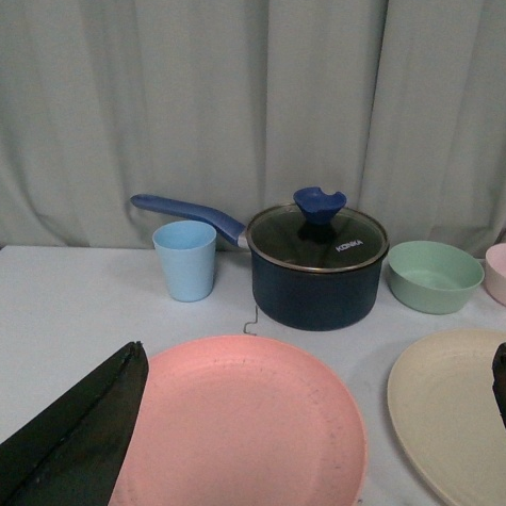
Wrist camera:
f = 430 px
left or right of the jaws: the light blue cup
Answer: The light blue cup? left.
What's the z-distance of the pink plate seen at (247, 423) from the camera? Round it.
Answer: The pink plate seen at (247, 423) sits about 15 in away.
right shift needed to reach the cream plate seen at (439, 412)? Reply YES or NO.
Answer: YES
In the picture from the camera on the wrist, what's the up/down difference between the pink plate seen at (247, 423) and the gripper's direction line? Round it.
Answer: That's 10 in down, gripper frame.
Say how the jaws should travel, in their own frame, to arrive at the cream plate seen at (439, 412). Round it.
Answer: The fingertips will meet the cream plate seen at (439, 412) after a gripper-frame move of 6 in right, 10 in down and 8 in forward.
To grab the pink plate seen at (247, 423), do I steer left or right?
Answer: Looks like left.
